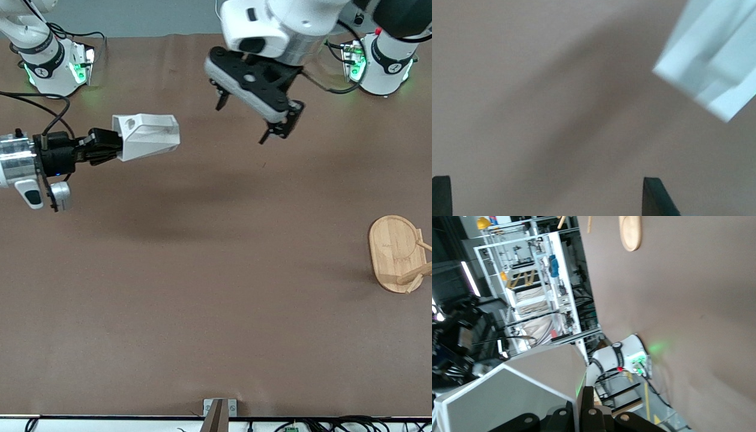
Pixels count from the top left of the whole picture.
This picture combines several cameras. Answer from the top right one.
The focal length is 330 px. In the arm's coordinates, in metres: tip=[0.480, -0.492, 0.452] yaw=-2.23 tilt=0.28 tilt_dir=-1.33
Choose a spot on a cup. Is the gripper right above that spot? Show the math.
Cup: at (749, 27)
Where the gripper would land: (520, 139)
Offset right in the image: about 0.157 m
Offset up in the image: about 0.103 m
Image right, in the arm's axes = (cos(yaw), sin(yaw)) = (cos(-2.23), sin(-2.23)) = (-0.612, -0.790)
Image up, in the arm's axes = (-sin(yaw), cos(yaw)) = (0.790, -0.612)
Move = offset right * image right + offset up * image up = 0.157 * (-0.612, -0.790) + 0.103 * (0.790, -0.612) = (-0.015, -0.187) m
New position = tip + move = (0.480, -0.492) + (-0.015, -0.187) = (0.465, -0.679) m
Length of the move = sqrt((-0.015)^2 + (-0.187)^2) = 0.188 m
Lined up (within 0.02 m)? 0.188 >= 0.02, so no
